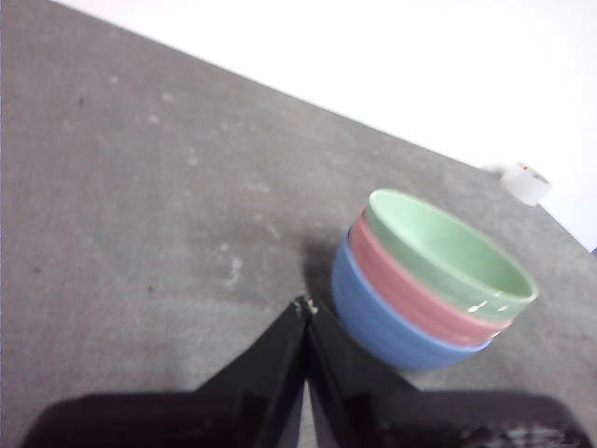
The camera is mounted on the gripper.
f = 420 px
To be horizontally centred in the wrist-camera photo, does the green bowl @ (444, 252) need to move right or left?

left

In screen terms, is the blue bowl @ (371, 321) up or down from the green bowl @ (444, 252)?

down

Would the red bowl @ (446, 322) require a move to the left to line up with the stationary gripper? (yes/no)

yes

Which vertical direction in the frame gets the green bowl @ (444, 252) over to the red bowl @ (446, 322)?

down

